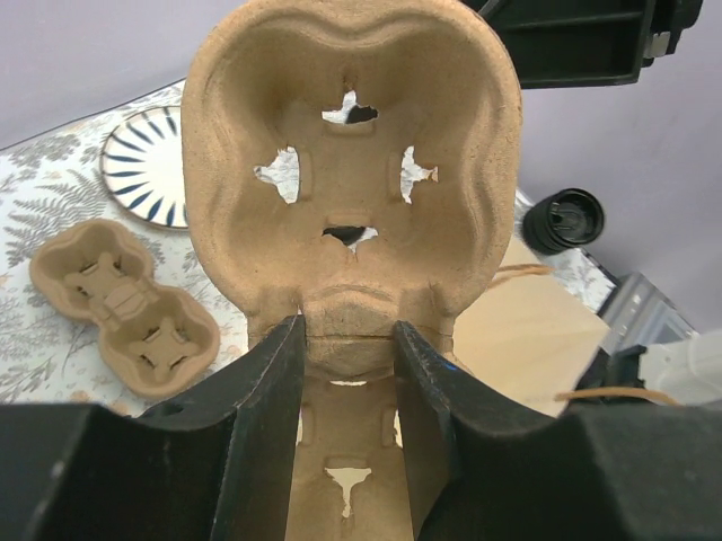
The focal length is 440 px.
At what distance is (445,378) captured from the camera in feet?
0.300

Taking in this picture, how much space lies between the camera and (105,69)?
1.938ft

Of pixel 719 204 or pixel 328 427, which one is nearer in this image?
pixel 328 427

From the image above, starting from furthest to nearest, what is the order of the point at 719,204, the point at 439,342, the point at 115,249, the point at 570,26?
the point at 719,204 → the point at 115,249 → the point at 570,26 → the point at 439,342

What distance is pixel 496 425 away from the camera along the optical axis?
63mm

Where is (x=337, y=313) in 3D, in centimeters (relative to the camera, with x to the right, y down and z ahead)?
(-0.5, 1.3, 14.5)

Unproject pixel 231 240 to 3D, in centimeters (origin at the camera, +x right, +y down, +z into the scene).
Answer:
(-4.0, -1.1, 14.7)

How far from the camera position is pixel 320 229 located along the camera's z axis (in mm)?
177

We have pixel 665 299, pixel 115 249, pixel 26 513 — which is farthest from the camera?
pixel 665 299

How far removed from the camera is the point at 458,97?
14.4 cm

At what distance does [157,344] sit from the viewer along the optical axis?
486mm

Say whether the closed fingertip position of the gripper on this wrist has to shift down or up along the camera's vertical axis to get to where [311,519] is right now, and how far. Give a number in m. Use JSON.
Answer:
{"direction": "down", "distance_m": 0.082}

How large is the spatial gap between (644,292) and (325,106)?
798 millimetres

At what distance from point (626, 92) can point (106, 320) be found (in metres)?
0.731

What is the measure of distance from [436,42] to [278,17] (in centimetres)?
4.8

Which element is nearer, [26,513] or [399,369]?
[26,513]

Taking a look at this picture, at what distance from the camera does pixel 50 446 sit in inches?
1.23

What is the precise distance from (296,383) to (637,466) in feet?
0.339

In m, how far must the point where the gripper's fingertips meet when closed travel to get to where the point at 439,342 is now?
0.031

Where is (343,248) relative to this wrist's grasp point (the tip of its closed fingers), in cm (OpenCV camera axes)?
(-0.2, -2.8, 1.8)

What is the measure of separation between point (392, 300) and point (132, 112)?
2.061ft

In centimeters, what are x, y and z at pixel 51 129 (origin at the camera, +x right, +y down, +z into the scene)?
(-40.8, -19.8, 59.4)

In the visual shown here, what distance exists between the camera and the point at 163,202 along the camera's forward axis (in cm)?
57.3

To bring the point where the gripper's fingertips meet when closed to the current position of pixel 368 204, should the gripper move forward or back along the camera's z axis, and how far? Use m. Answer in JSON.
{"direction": "forward", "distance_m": 0.028}

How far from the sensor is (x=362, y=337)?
0.148 metres

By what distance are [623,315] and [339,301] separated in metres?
0.741

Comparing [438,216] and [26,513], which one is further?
[438,216]
